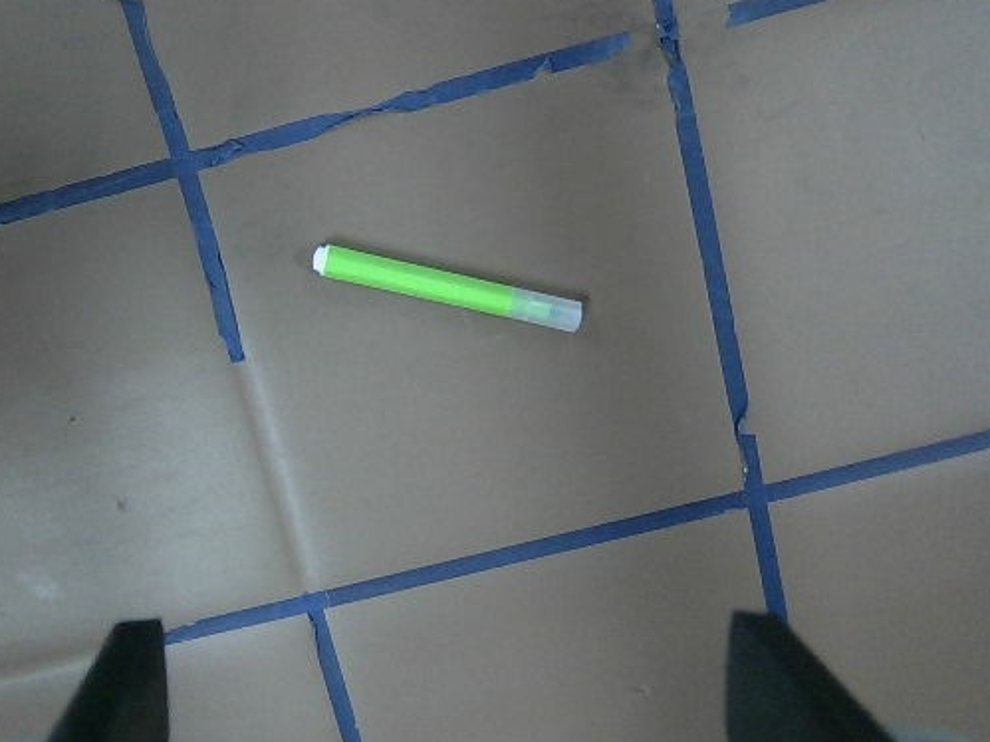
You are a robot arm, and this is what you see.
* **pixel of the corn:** corn not visible
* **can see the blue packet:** no
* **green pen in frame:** yes
